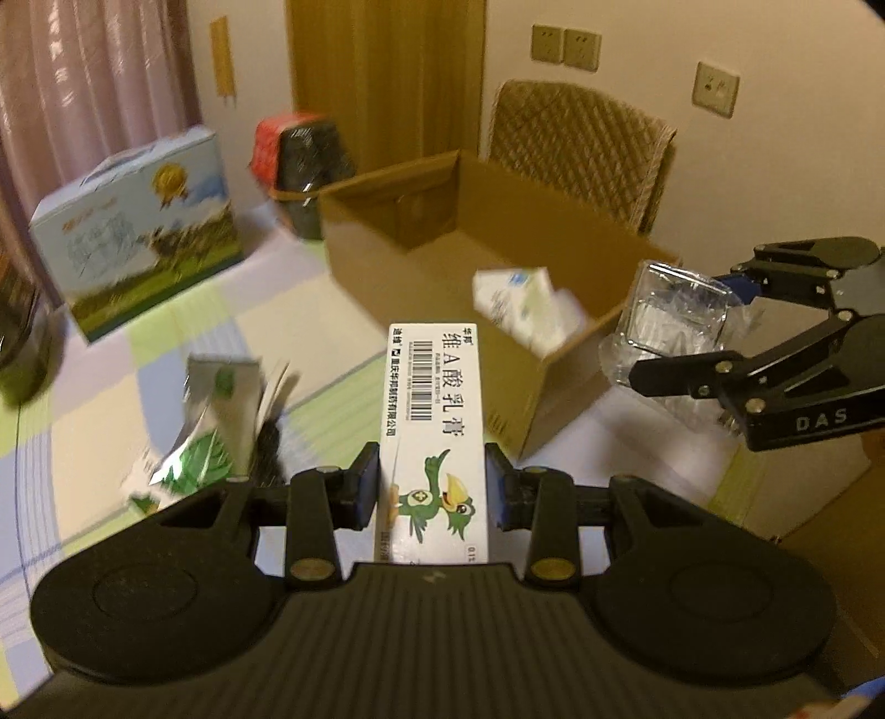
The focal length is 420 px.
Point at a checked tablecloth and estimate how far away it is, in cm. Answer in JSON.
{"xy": [111, 420], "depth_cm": 34.1}
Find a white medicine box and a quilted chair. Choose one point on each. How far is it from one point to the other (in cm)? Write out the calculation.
White medicine box: at (435, 420), depth ≈ 15.4 cm
Quilted chair: at (581, 149), depth ≈ 70.8 cm
Offset in the image plane ≈ 51.6 cm
Depth offset = 70.8 - 15.4 = 55.4 cm
Total distance = √(offset in the image plane² + depth offset²) = √(51.6² + 55.4²) = 75.7 cm
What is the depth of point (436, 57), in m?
0.740
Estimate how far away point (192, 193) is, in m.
0.424
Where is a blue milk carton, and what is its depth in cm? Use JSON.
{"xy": [138, 233], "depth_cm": 39.5}
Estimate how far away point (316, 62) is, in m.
0.572
